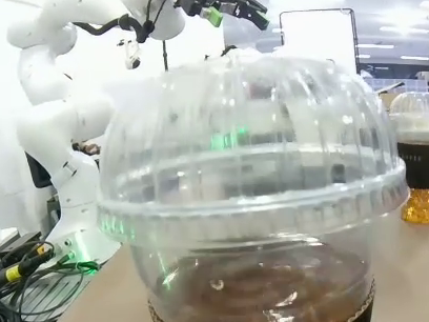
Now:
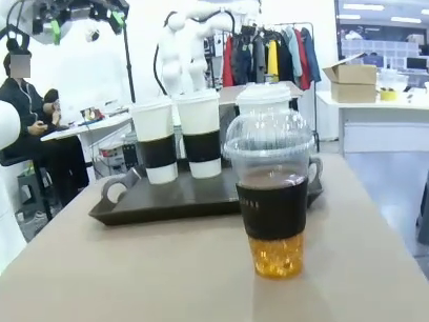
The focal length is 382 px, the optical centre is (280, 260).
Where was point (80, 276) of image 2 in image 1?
hidden
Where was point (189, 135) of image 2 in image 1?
hidden
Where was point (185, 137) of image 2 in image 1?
hidden
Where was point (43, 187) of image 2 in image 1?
hidden
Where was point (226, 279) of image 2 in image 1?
[382, 225]
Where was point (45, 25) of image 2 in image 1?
[204, 9]
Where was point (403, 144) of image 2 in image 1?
hidden
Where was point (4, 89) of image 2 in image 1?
hidden
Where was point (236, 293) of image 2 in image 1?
[396, 232]
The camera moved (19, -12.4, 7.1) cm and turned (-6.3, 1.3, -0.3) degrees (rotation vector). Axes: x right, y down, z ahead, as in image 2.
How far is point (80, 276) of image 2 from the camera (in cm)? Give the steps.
Same point in image 1: hidden, so can't triangulate
Depth: about 45.8 cm
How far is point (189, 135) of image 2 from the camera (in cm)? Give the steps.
Same point in image 1: hidden, so can't triangulate
Depth: about 69.5 cm
